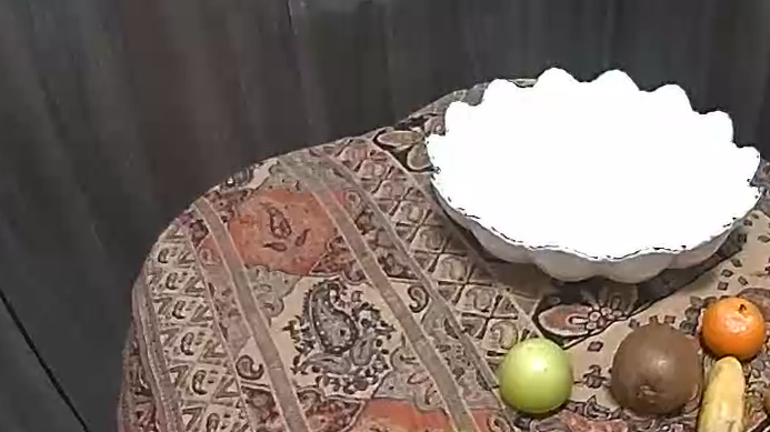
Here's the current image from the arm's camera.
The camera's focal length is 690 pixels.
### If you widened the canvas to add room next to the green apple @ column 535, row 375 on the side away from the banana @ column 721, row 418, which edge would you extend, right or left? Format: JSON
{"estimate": "left"}

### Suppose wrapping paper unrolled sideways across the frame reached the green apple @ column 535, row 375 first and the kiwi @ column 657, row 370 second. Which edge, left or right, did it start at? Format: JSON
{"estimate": "left"}

